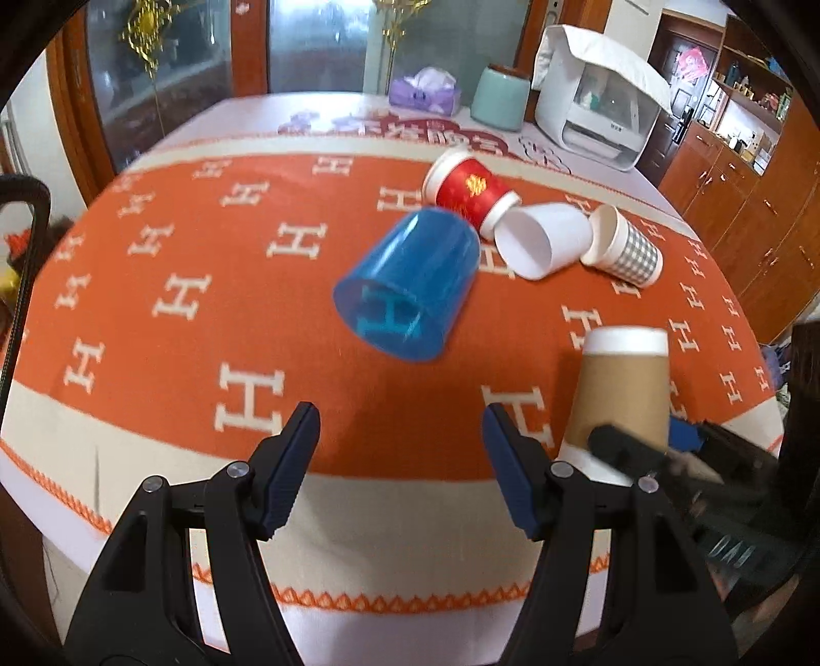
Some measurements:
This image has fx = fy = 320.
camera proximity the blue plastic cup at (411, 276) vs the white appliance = blue plastic cup
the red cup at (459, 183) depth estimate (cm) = 26.5
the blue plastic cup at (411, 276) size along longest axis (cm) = 11.3
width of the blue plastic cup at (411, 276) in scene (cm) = 6.6
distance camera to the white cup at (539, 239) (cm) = 24.3
